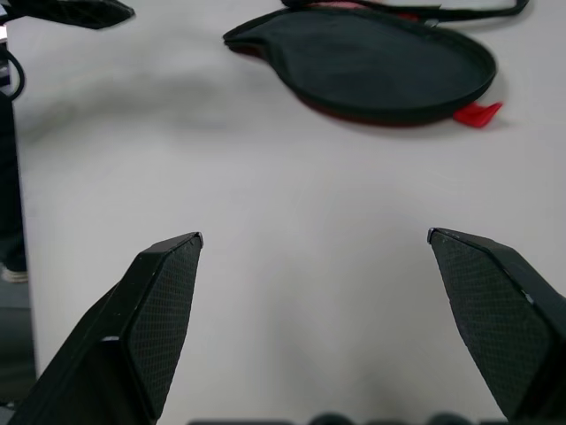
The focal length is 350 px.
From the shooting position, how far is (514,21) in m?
0.35

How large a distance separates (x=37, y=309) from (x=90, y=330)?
188mm

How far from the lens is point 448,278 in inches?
3.68

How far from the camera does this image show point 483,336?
7.6cm

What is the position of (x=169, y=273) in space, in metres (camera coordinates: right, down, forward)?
(-0.024, 0.013, 0.077)

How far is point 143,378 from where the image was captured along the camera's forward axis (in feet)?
0.21

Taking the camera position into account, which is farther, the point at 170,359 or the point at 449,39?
the point at 449,39

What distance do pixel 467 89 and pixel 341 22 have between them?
0.16 metres

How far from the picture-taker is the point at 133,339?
0.06 meters

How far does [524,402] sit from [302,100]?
27.6cm

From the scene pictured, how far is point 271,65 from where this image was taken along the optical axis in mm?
337

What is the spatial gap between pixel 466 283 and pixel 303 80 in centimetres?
25.8

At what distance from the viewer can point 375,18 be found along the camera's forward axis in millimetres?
364

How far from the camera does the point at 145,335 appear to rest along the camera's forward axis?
65 mm

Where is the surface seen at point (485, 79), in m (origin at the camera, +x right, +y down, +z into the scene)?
(0.165, -0.106, 0.274)

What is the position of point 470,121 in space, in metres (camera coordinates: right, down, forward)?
(0.143, -0.067, 0.256)

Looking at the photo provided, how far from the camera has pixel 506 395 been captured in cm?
6.8

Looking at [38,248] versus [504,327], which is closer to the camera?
[504,327]

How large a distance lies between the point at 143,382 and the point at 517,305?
7.1cm

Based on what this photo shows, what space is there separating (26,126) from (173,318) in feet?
1.16

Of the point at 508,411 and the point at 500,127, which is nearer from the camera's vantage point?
the point at 508,411
